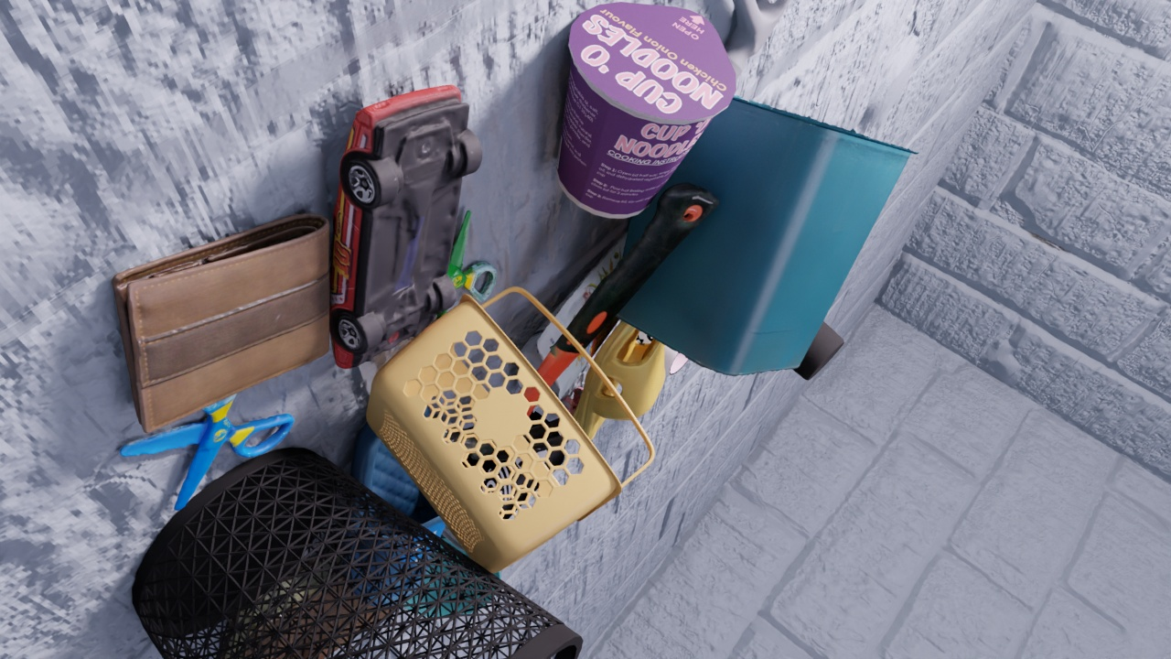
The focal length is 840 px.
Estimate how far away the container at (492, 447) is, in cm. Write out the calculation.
Opposite edges: (430, 324), (579, 520)
Physical span ≈ 18.7 cm
Span in pixels = √((579 - 430)² + (520 - 324)²) = 246 px
Distance = focal length × physical span / span in pixels = 840 × 18.7 / 246 = 63.9 cm
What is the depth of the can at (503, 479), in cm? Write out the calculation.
Opposite edges: (527, 407), (526, 552)
Physical span ≈ 15.1 cm
Span in pixels = √((527 - 526)² + (552 - 407)²) = 145 px
Distance = focal length × physical span / span in pixels = 840 × 15.1 / 145 = 87.5 cm
